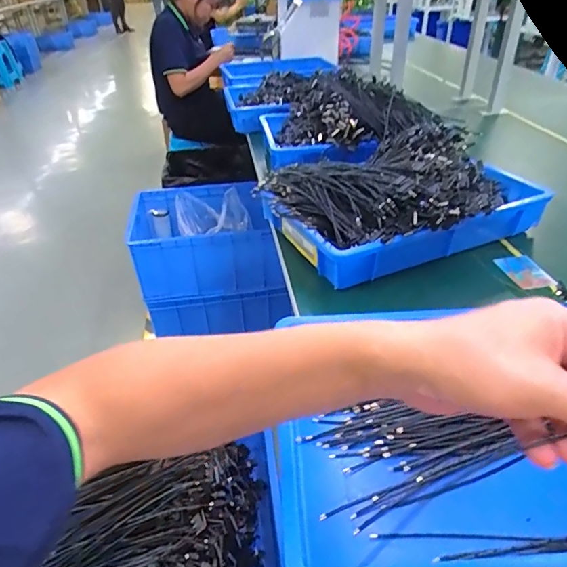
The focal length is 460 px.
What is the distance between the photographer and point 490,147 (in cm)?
137.8

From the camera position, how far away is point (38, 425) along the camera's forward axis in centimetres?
25.7

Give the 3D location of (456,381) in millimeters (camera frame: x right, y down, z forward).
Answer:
(98, 56, 261)

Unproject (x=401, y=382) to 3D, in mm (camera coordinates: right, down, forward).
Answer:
(71, 60, 276)

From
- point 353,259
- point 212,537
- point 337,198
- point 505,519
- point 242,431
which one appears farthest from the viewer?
point 337,198

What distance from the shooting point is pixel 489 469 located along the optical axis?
0.45 m

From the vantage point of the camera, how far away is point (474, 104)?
163.5 cm

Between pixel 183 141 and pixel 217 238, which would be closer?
pixel 217 238

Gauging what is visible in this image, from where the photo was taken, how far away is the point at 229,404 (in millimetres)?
290

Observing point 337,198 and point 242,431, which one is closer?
point 242,431

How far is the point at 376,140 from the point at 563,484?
79.3 centimetres

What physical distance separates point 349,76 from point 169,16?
1174 mm

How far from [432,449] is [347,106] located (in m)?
0.84

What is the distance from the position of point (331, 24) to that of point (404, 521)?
2041 millimetres

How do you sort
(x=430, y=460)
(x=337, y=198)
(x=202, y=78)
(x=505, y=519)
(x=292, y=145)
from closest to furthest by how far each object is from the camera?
(x=505, y=519) → (x=430, y=460) → (x=337, y=198) → (x=292, y=145) → (x=202, y=78)

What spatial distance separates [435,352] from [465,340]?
17 mm

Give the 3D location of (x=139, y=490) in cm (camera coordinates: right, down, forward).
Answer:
(-19.4, 27.9, 61.1)

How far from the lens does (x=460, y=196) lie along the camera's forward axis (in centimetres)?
72.1

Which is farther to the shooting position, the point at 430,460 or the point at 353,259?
the point at 353,259

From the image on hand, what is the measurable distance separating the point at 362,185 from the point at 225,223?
1.00 metres

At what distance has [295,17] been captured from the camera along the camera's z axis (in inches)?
78.40

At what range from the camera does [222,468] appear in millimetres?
583

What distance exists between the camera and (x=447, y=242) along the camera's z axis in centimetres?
74.2
